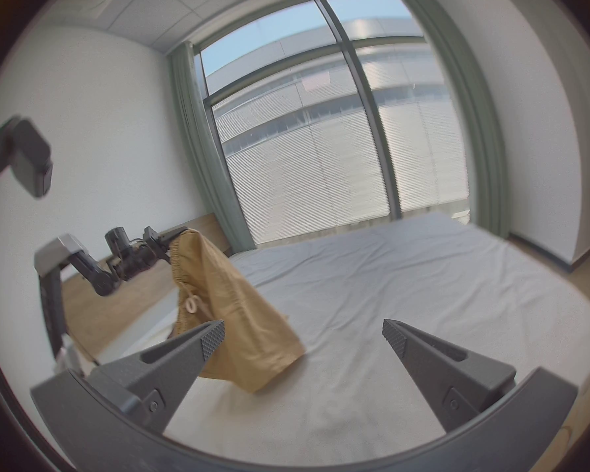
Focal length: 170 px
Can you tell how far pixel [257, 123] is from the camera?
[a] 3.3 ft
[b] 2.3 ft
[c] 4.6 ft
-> c
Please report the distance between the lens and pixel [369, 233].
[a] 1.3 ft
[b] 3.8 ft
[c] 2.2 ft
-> b
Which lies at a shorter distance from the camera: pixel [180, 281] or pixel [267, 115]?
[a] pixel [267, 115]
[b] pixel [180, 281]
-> b
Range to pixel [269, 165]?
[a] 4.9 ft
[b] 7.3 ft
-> a
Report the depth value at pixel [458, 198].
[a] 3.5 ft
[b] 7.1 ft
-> a
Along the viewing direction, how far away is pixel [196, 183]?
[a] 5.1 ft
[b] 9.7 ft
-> a
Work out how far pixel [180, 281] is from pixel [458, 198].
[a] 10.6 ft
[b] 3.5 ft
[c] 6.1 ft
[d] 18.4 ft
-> c
